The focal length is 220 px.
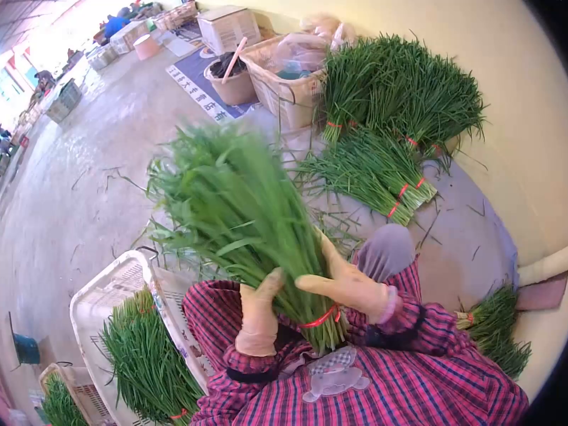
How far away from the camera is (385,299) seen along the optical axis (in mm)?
259

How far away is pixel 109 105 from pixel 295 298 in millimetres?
2493

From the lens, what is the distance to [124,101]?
4.875ft

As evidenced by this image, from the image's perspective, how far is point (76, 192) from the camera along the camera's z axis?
1.120m

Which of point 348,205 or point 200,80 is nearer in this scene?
point 348,205

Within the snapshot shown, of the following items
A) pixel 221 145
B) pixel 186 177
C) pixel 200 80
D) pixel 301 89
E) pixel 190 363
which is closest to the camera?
pixel 186 177

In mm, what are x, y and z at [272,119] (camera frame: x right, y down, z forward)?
(-53, -499, 1098)

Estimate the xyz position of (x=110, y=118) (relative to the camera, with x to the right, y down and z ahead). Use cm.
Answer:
(-161.5, -89.8, 143.1)

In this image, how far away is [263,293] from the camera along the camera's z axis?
0.281m

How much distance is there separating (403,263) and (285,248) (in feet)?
0.852

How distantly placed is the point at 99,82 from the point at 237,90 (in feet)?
9.665

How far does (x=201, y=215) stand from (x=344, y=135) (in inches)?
35.56

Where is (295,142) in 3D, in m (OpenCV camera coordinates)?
(0.061, -0.336, 1.019)

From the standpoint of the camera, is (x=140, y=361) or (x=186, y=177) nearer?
(x=186, y=177)

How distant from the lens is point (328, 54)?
71.1cm

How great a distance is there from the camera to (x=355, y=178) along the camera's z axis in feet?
2.794

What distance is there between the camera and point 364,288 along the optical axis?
0.272 metres

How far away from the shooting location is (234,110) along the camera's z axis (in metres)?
1.206

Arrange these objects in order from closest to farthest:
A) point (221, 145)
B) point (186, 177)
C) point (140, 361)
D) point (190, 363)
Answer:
point (186, 177), point (221, 145), point (190, 363), point (140, 361)

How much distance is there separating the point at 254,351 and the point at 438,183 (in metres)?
1.070

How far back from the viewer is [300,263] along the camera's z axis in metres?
0.274

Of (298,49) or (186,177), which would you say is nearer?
(186,177)

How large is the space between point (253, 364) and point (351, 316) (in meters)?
0.237
